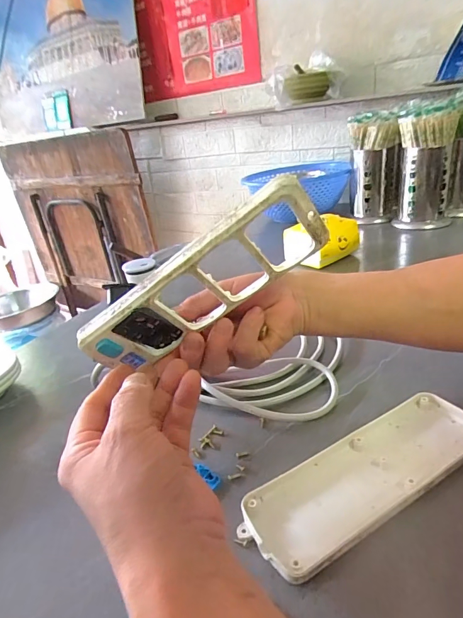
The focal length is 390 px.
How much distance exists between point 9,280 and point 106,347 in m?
1.89

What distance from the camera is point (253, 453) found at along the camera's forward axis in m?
0.34

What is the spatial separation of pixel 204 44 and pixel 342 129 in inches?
21.47

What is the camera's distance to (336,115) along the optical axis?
1.05 meters

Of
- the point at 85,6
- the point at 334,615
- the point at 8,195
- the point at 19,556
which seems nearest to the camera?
the point at 334,615

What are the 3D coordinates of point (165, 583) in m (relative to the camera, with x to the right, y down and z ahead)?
(-0.028, 0.117, 0.165)

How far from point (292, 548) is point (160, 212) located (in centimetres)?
133.9

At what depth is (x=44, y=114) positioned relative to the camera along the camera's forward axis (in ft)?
5.09

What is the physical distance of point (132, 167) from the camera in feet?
4.17

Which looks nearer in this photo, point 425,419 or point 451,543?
point 451,543

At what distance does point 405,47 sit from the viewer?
3.304 ft

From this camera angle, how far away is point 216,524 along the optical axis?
20.5 centimetres

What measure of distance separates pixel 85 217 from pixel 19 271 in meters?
0.71

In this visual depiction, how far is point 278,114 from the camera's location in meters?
1.09

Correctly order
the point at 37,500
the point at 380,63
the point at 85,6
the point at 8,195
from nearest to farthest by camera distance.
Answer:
the point at 37,500, the point at 380,63, the point at 85,6, the point at 8,195

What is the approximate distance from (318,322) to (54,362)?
1.174 feet

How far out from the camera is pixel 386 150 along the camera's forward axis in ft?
2.82

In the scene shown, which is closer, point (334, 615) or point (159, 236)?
point (334, 615)

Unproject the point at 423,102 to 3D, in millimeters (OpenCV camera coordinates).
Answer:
(447, -482, 902)

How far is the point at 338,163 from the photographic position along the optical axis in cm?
106.9

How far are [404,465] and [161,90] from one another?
145.3cm

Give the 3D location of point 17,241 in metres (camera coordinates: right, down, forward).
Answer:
(-1.055, -0.333, 1.902)

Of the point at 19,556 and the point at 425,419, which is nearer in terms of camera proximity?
the point at 19,556
